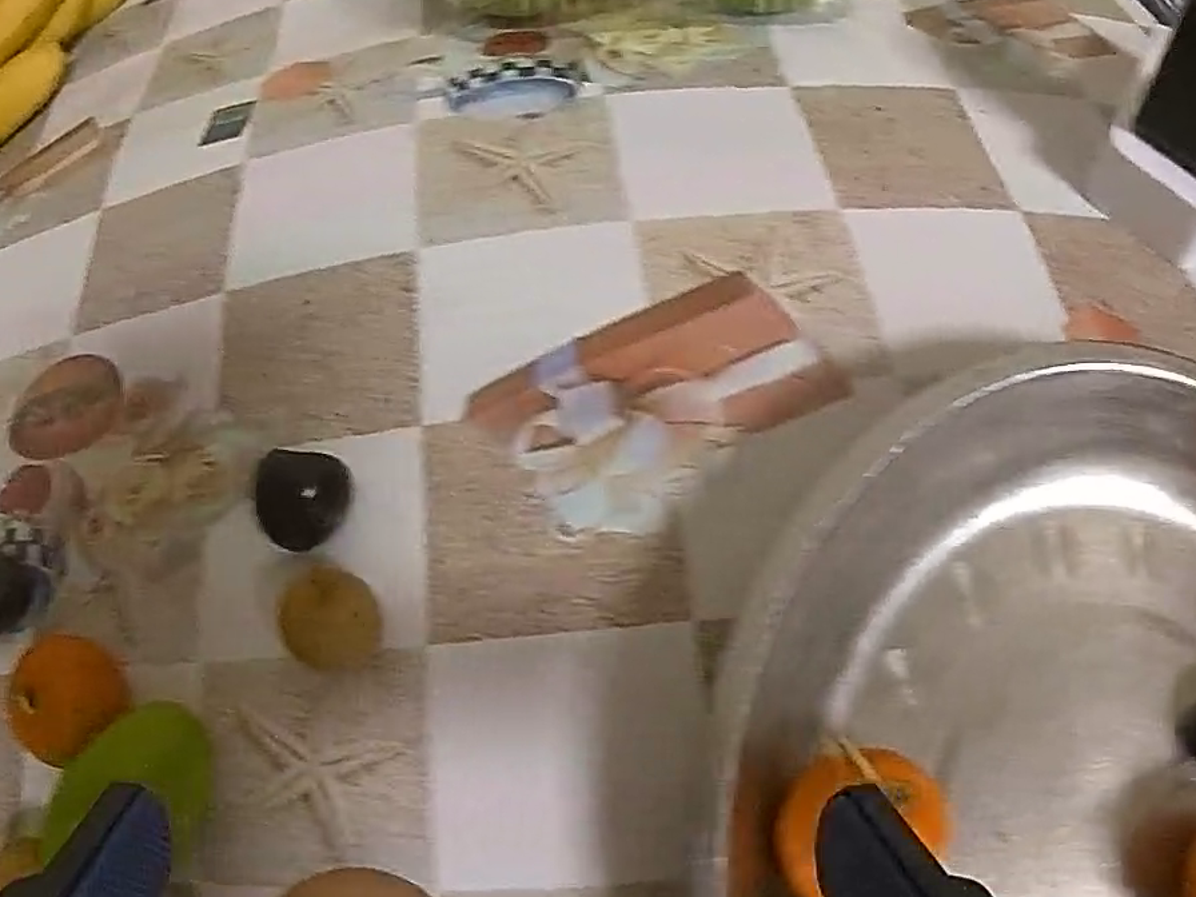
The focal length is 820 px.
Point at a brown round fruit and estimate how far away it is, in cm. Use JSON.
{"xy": [329, 616], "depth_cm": 19.0}
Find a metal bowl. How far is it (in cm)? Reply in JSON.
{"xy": [1091, 502], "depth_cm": 17.6}
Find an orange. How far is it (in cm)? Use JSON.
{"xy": [70, 697], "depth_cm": 19.3}
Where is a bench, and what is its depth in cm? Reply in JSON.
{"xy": [534, 274], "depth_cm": 23.0}
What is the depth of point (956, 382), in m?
0.17
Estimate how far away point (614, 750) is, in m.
0.19
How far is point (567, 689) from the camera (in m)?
0.20
